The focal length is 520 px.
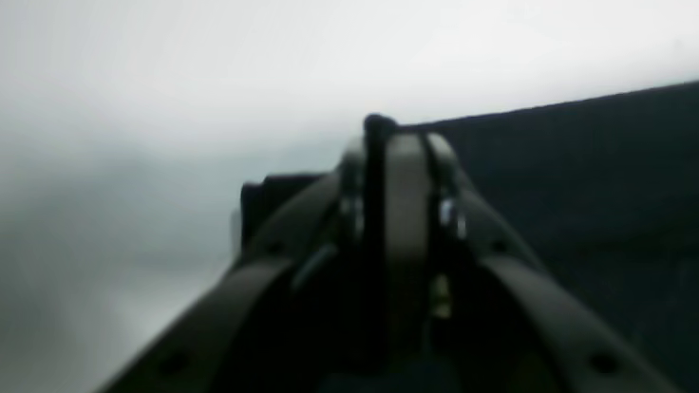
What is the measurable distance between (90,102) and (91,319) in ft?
0.295

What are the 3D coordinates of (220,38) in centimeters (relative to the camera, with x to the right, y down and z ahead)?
(-5.7, -7.1, 23.2)

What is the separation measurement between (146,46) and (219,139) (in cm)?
5.3

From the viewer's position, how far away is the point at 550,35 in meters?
0.229

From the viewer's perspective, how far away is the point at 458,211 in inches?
3.72

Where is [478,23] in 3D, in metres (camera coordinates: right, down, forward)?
(0.060, -0.080, 0.231)

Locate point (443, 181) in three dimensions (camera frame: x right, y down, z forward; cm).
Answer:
(1.9, -0.3, 10.1)

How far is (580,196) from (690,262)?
5.1 centimetres

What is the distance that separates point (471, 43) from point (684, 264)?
129 millimetres

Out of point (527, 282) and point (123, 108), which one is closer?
point (527, 282)

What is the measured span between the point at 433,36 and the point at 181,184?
12.8 centimetres

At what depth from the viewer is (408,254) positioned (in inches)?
3.95

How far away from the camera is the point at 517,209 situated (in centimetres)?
19.8

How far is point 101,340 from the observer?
0.708 feet

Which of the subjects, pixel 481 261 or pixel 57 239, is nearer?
pixel 481 261

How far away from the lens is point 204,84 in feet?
0.753

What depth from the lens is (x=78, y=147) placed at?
0.224 metres

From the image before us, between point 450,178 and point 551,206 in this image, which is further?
point 551,206

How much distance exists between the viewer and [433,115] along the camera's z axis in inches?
8.89

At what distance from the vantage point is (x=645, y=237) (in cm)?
19.6

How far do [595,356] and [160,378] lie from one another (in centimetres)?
5.3
